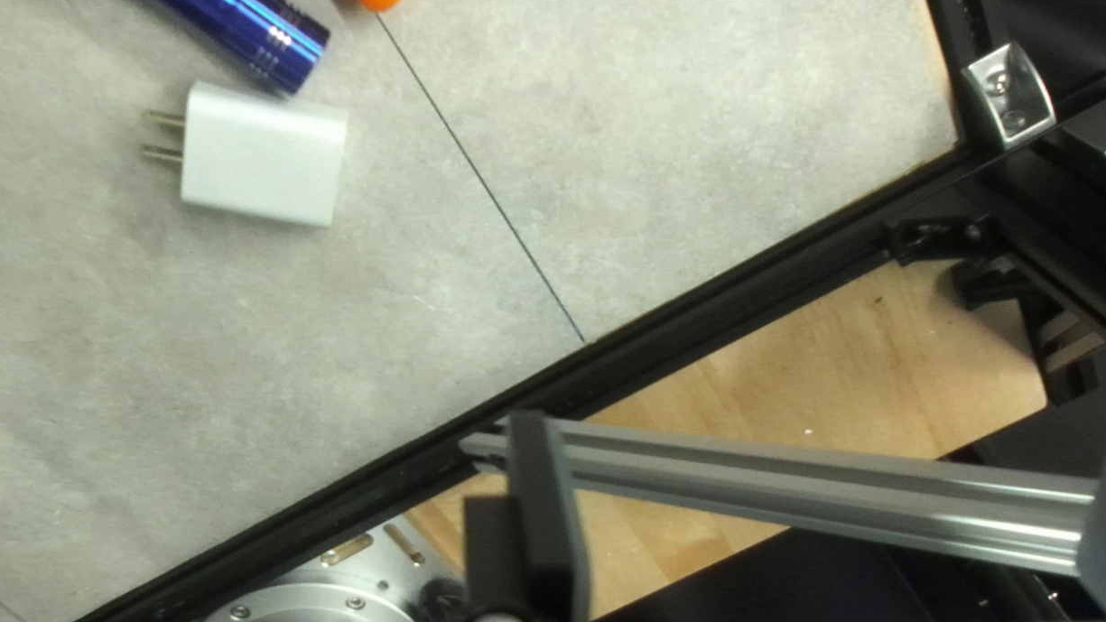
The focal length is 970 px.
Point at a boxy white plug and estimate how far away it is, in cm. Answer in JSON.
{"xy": [257, 157], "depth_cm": 32.5}
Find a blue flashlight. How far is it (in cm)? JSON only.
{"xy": [281, 32], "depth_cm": 30.8}
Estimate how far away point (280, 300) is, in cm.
38.4
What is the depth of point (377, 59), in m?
0.334
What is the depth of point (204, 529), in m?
0.445
